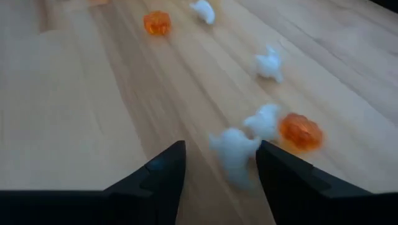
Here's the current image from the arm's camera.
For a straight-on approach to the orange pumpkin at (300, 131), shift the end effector forty-four millimetres right and eight millimetres up.
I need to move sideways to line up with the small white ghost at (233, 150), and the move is seven millimetres right.
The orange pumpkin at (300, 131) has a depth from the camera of one hundred ten millimetres.
